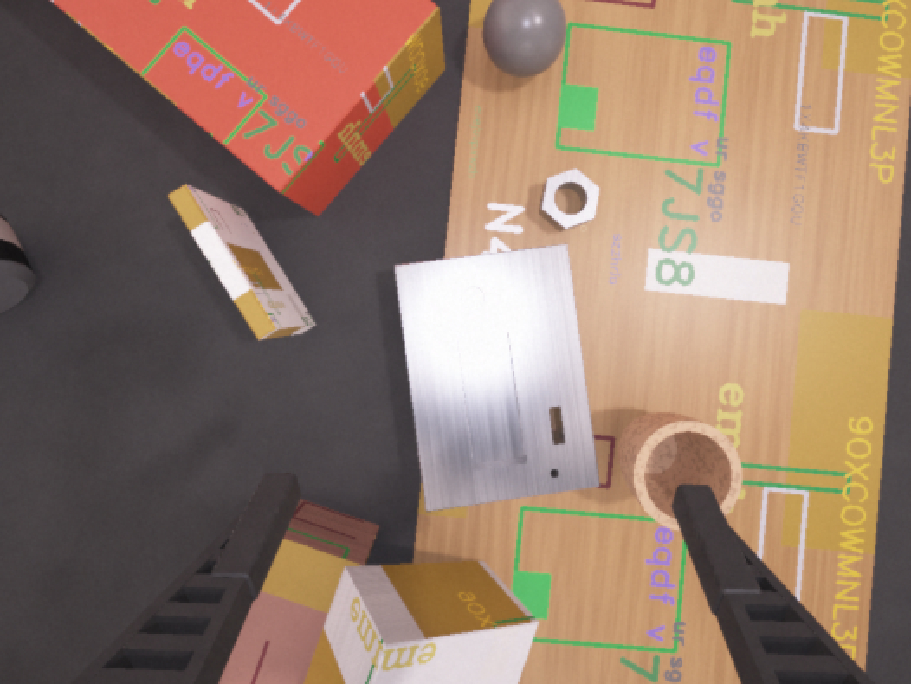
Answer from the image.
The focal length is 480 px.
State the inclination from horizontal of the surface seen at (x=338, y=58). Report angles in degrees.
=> 0 degrees
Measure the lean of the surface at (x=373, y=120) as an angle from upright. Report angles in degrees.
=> 0 degrees
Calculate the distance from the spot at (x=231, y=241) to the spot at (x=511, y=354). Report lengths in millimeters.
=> 130 mm
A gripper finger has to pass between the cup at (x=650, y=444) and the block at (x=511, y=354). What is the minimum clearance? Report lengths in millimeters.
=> 11 mm
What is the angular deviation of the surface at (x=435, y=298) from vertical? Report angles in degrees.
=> 90 degrees
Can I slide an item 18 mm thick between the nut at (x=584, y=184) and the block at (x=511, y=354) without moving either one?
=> nope
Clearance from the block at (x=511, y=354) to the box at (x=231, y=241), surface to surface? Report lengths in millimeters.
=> 46 mm
